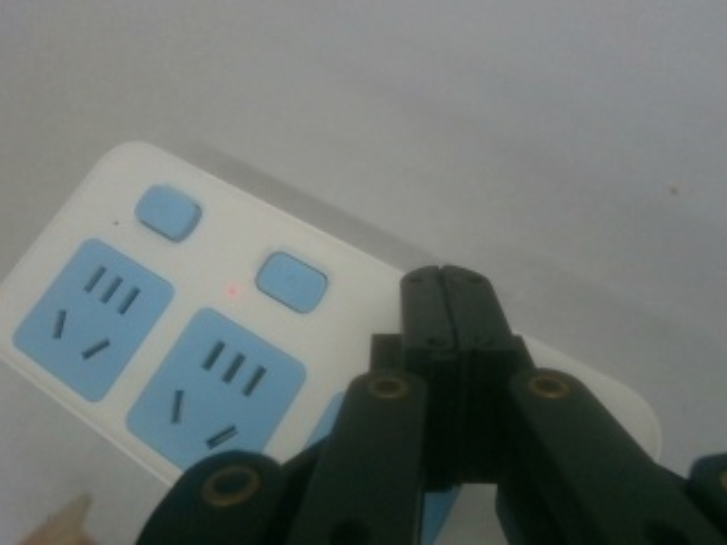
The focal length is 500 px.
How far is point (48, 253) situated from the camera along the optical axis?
0.465 ft

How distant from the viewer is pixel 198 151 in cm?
18.0

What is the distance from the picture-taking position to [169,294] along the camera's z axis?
131 millimetres

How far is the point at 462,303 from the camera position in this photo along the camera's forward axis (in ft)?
0.300

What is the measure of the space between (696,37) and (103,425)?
8.45 inches

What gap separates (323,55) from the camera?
183 mm

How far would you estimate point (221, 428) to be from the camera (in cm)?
11.7

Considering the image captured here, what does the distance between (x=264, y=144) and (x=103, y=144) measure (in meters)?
0.063

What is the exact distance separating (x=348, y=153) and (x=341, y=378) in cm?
8.4

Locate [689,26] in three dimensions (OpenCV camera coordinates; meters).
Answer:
(0.112, -0.085, 0.162)

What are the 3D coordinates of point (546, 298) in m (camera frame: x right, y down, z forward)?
(0.054, 0.008, 0.143)

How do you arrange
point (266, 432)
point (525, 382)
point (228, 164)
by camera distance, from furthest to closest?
1. point (228, 164)
2. point (266, 432)
3. point (525, 382)

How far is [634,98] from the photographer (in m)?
0.157

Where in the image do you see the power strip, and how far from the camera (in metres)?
(178, 341), 0.126 metres

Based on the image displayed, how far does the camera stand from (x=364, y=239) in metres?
0.158

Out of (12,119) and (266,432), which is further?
(12,119)

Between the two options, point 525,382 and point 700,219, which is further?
point 700,219

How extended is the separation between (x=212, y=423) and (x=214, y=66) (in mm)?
136
